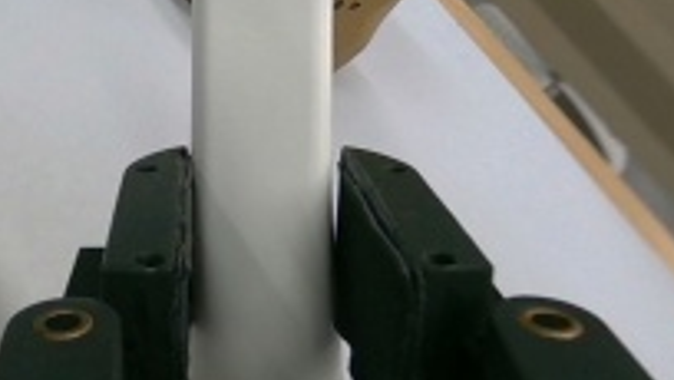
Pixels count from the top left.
From this vantage point, how far off is the spot at column 24, row 269?
Answer:
155 mm
Estimate the camera's range to the spot at column 223, row 199.
Answer:
81 mm
If you measured straight from the spot at column 493, row 74 to the slim white plastic tube at column 262, row 176 with a ruler, what would you get?
Answer:
338 mm
Given the spot at column 586, row 302 and the spot at column 384, row 262, return the one closer to the camera.
Answer:
The spot at column 384, row 262
Please compute the straight-line distance between the spot at column 223, row 190 and the spot at column 576, row 24.
Answer:
1398 mm
Please compute the straight-line distance between the spot at column 586, row 302 and the spot at column 384, row 262.
Answer:
267 mm
